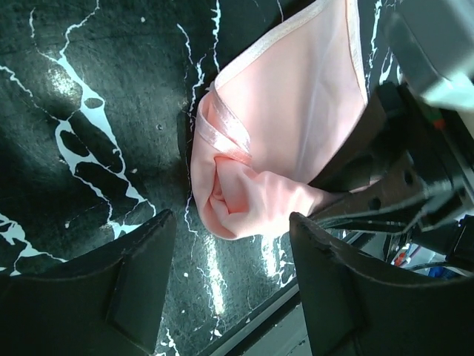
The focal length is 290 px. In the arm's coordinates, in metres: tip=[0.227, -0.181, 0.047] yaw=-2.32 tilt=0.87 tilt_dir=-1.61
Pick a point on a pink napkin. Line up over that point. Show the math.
Pink napkin: pixel (278, 111)
Spot straight below the gripper: (198, 199)
Gap right in the image: about 0.075 m
Gap up in the image: about 0.046 m
Image right, in the arm's axes = (cos(yaw), sin(yaw)) = (cos(-2.32), sin(-2.32)) = (-0.681, -0.732)
Image up, in the arm's axes = (-sin(yaw), cos(yaw)) = (0.732, -0.681)
Move = gap right * image right + gap up * image up = 0.075 * (-0.681, -0.732) + 0.046 * (0.732, -0.681) = (-0.017, -0.086) m
Target = tip + move = (0.227, -0.181) + (-0.017, -0.086) = (0.210, -0.267) m
Length of the move = sqrt((-0.017)^2 + (-0.086)^2) = 0.088 m
Lined up before moving (within 0.02 m)? 0.088 >= 0.02, so no
